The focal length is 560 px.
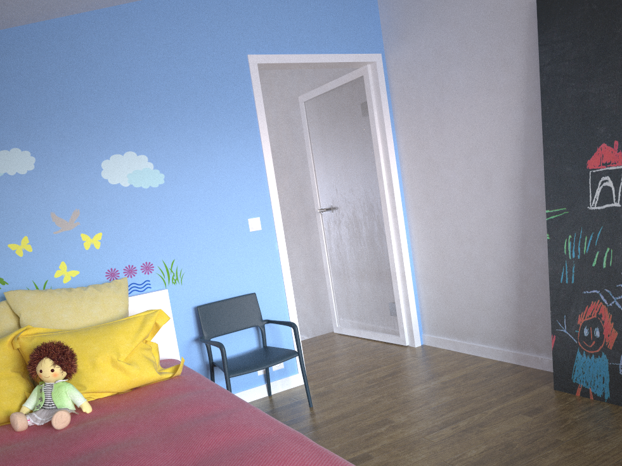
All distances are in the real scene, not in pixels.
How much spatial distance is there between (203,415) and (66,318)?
3.33 feet

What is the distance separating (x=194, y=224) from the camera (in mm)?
3333

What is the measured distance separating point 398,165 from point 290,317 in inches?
54.1

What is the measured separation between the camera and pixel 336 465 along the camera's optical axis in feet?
5.01

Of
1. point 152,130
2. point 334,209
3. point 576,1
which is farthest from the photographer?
point 334,209

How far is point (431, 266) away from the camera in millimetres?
3965

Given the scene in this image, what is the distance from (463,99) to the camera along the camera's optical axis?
11.4 feet

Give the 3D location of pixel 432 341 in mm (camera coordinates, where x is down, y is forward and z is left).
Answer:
(792, 4060, -886)

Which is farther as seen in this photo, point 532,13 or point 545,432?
point 532,13

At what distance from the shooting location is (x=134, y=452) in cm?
172

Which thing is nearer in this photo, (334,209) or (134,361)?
(134,361)

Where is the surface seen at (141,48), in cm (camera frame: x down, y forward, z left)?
(-104, 322, 96)

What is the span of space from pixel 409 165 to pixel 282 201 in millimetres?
2055

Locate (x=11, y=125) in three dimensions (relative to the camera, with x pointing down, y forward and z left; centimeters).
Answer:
(-55, 288, 153)

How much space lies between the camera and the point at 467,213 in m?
3.59

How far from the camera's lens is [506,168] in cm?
328

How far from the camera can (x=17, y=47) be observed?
2.91m

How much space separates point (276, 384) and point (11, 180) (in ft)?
6.30

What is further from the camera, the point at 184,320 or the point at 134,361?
the point at 184,320

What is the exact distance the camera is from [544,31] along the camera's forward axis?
9.48 ft

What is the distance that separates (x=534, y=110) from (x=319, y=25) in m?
1.54

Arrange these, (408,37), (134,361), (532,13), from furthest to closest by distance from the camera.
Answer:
(408,37) > (532,13) > (134,361)

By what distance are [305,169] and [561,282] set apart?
9.45 feet
